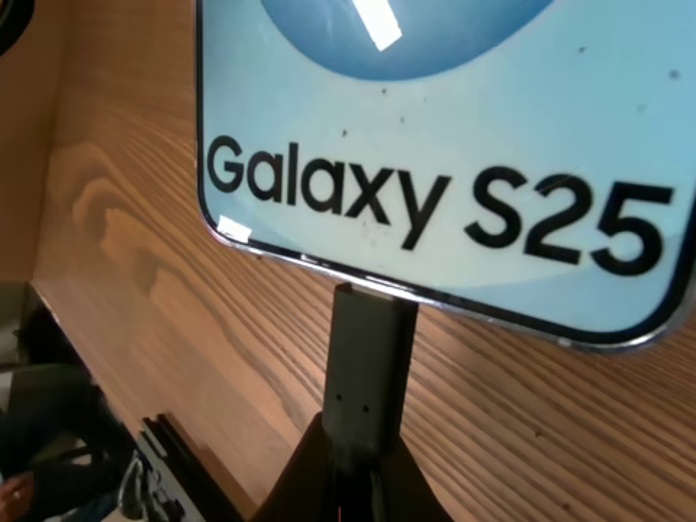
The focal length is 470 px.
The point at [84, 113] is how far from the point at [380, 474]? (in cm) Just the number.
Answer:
60.8
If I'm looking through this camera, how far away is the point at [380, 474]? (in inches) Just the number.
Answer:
2.6
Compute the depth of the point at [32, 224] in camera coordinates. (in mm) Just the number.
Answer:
642
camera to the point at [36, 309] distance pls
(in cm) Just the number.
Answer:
208.7
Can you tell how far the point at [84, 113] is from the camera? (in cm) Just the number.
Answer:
54.8
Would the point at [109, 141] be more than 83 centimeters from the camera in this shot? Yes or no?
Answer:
no
